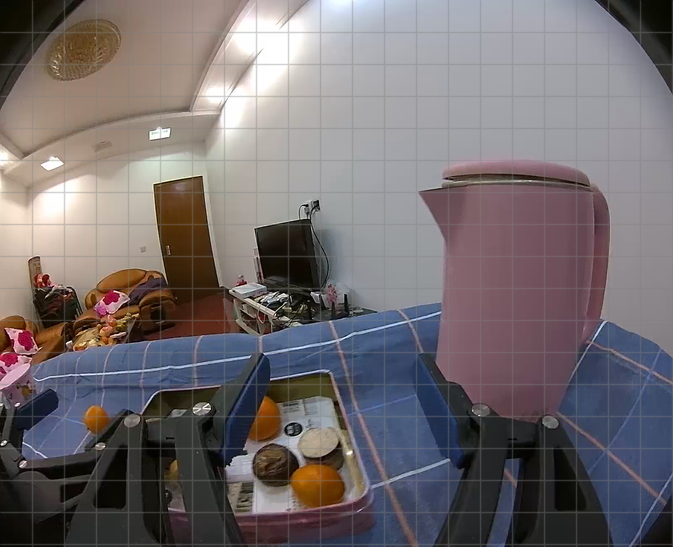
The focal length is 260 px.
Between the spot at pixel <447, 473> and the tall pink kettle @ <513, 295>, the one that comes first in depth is the tall pink kettle @ <513, 295>.
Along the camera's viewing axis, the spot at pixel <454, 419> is 7.1 cm out.
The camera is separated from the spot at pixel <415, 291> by 119.4 cm.
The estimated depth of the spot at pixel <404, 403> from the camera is 24.4 cm.
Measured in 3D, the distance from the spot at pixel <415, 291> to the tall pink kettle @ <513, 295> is 109.8 cm.
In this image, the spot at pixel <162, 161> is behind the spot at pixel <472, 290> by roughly 307.1 cm.
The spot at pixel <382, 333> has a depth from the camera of 29.7 cm.
